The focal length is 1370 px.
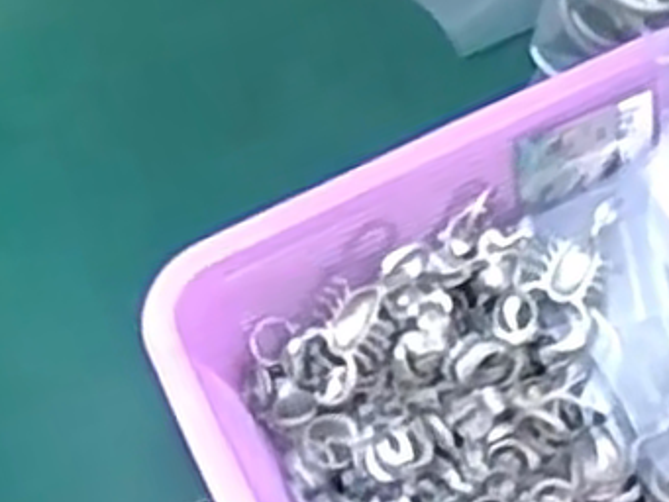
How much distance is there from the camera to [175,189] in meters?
0.689

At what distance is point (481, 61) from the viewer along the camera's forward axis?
0.733 metres

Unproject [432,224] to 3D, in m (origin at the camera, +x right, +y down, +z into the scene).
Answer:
(0.044, -0.012, 0.610)

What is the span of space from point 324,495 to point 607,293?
0.483ft

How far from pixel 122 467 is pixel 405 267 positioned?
0.148 meters

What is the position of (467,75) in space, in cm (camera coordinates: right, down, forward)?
(7.1, -9.3, 72.3)

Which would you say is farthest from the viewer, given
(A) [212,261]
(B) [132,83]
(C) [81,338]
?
(B) [132,83]

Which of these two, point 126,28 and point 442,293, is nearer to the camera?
point 442,293

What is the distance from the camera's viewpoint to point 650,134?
63.4 centimetres

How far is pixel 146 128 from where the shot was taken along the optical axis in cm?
70.9

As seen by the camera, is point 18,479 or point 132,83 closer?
point 18,479

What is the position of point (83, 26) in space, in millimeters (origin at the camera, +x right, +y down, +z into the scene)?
(-136, -123, 753)

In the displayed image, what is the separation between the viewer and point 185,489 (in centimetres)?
59.6

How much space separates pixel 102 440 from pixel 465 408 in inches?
6.34

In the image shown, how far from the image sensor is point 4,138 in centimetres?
71.6

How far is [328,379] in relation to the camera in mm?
588

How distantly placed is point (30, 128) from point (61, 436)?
0.174m

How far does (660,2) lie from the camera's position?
0.672 m

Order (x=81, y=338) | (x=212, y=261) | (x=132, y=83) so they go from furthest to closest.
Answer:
(x=132, y=83)
(x=81, y=338)
(x=212, y=261)

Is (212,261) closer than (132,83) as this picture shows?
Yes

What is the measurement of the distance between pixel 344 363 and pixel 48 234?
188 millimetres

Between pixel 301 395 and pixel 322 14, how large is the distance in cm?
23.1

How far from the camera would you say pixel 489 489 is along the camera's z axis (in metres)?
0.568
